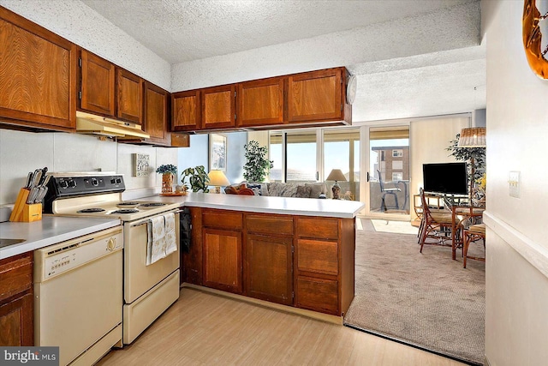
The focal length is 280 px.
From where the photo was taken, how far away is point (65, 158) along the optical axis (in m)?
2.31

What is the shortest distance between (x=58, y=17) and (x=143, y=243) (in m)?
1.89

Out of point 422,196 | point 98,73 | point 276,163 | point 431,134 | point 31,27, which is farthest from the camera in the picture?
point 276,163

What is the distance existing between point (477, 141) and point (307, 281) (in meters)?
3.42

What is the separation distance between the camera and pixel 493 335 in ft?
5.20

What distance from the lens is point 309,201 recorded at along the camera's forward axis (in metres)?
2.87

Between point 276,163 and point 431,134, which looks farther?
point 276,163

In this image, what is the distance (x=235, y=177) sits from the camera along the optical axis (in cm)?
675

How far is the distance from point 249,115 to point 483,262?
3.55 meters

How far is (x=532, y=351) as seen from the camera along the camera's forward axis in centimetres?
105

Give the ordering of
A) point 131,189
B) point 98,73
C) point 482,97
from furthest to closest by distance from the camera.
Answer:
1. point 482,97
2. point 131,189
3. point 98,73

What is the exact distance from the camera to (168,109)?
3346 mm

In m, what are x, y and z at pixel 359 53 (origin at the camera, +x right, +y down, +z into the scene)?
(0.82, -1.24, 2.68)

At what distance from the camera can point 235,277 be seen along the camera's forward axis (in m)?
2.60

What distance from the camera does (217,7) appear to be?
7.70ft

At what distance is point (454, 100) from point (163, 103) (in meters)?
5.10

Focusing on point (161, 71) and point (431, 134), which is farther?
point (431, 134)

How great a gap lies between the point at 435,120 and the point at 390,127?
941 millimetres

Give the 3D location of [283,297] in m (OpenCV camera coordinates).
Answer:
(0.08, 0.98, 2.38)

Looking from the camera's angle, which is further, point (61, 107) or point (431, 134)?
point (431, 134)

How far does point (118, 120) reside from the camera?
2490 millimetres

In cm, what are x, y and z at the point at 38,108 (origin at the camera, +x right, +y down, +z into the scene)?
(-149, -47, 176)

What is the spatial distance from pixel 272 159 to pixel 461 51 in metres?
5.39
